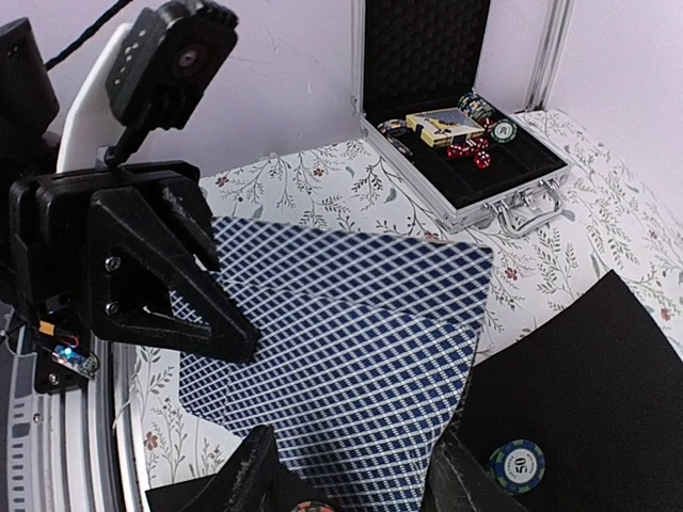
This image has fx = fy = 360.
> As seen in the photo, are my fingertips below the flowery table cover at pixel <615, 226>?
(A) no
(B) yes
B
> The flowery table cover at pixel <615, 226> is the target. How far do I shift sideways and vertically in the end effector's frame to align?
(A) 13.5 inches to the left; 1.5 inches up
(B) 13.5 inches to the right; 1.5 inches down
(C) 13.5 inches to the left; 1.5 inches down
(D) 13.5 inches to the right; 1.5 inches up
B
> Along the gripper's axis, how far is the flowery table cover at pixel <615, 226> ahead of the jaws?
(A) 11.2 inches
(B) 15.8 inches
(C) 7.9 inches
A
